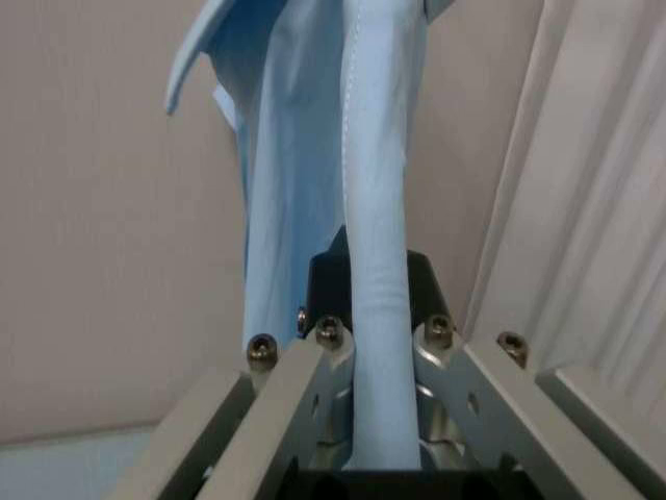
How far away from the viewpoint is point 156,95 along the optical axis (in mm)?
405

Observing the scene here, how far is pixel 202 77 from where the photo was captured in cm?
41.9
